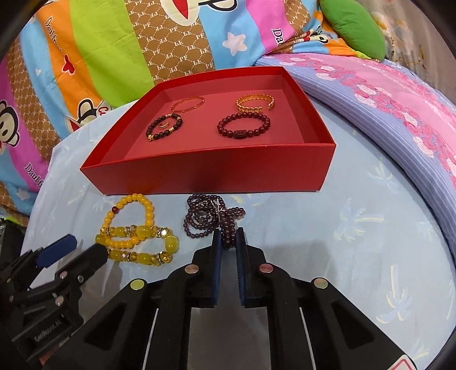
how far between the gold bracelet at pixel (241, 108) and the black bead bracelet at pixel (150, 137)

It's about 13.6 centimetres.

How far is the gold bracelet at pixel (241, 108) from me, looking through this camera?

Roughly 23.3 centimetres.

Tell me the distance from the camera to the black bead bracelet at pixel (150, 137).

It's roughly 22.5 centimetres from the lens.

